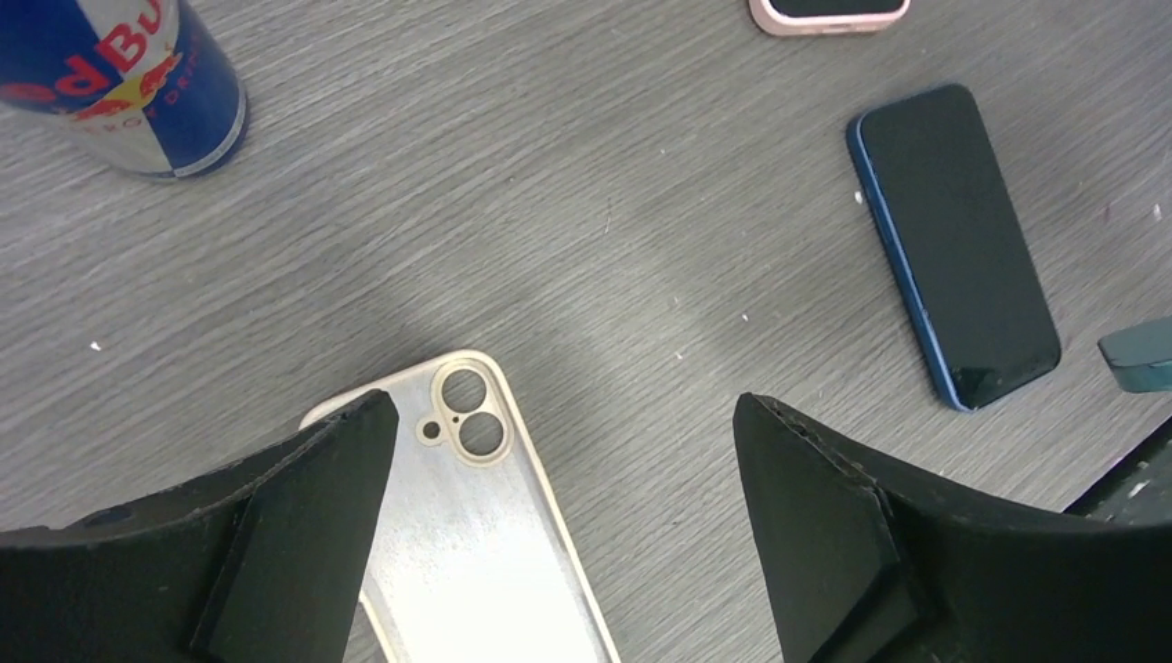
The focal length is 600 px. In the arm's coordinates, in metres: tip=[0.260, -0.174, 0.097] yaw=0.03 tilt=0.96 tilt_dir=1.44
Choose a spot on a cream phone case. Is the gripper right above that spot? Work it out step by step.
Cream phone case: pixel (477, 594)
Where the gripper would land: (524, 395)
Gap right in the image ~ -0.017 m
Gap up in the image ~ -0.076 m
Image right, in the arm's axes = (cos(yaw), sin(yaw)) = (cos(0.03), sin(0.03)) = (1.000, 0.030)
Image up, in the arm's axes = (-sin(yaw), cos(yaw)) = (-0.030, 1.000)
Move = gap right * image right + gap up * image up = -0.017 * (1.000, 0.030) + (-0.076) * (-0.030, 1.000) = (-0.015, -0.077) m
Target = tip + move = (0.260, -0.174) + (-0.015, -0.077) = (0.245, -0.251) m
Distance to move = sqrt((-0.015)**2 + (-0.077)**2) = 0.078 m
Lined up (within 0.02 m)? 0.078 >= 0.02, so no
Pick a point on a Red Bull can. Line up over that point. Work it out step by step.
Red Bull can: pixel (115, 68)
Where the gripper would land: (524, 395)
Gap right in the image ~ -0.106 m
Gap up in the image ~ 0.077 m
Image right, in the arm's axes = (cos(yaw), sin(yaw)) = (cos(0.03), sin(0.03)) = (1.000, 0.030)
Image up, in the arm's axes = (-sin(yaw), cos(yaw)) = (-0.030, 1.000)
Move = gap right * image right + gap up * image up = -0.106 * (1.000, 0.030) + 0.077 * (-0.030, 1.000) = (-0.108, 0.074) m
Target = tip + move = (0.260, -0.174) + (-0.108, 0.074) = (0.152, -0.100) m
Distance to move = sqrt((-0.108)**2 + 0.074**2) = 0.131 m
Lined up before moving (within 0.02 m)? 0.131 >= 0.02, so no
